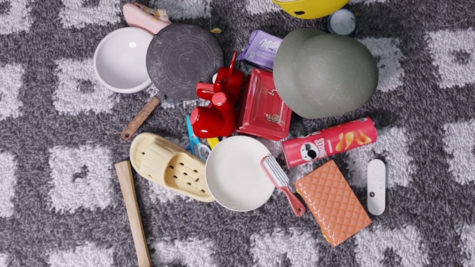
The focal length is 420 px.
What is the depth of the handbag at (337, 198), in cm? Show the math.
Opposite edges: (311, 171), (352, 236)
Actual size parallel to the image plane ≈ 18.3 cm
Size in pixels = √((352 - 311)² + (236 - 171)²) = 77 px
Distance from the camera = focal length · actual size / size in pixels = 420 · 18.3 / 77 = 99.8 cm
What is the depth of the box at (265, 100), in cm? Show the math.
Opposite edges: (270, 72), (258, 137)
Actual size parallel to the image plane ≈ 16.5 cm
Size in pixels = √((270 - 258)² + (137 - 72)²) = 66 px
Distance from the camera = focal length · actual size / size in pixels = 420 · 16.5 / 66 = 105.0 cm
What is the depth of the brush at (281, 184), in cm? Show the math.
Opposite edges: (264, 156), (303, 215)
Actual size parallel to the image plane ≈ 17.2 cm
Size in pixels = √((303 - 264)² + (215 - 156)²) = 71 px
Distance from the camera = focal length · actual size / size in pixels = 420 · 17.2 / 71 = 101.7 cm
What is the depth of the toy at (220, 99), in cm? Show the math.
Opposite edges: (234, 51), (221, 136)
Actual size parallel to the image plane ≈ 21.0 cm
Size in pixels = √((234 - 221)² + (136 - 51)²) = 86 px
Distance from the camera = focal length · actual size / size in pixels = 420 · 21.0 / 86 = 102.6 cm
